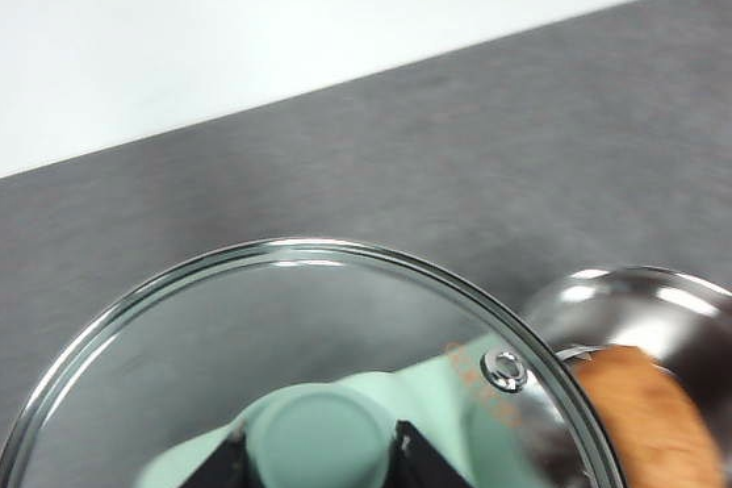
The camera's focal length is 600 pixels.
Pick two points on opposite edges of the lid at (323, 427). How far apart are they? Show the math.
True size ≈ 15.4 cm
Edges: (15, 427), (598, 427)
Size in pixels = 598 − 15 = 583 px
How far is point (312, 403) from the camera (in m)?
0.111
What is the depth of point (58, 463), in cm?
16.0
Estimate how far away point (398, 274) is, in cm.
18.2
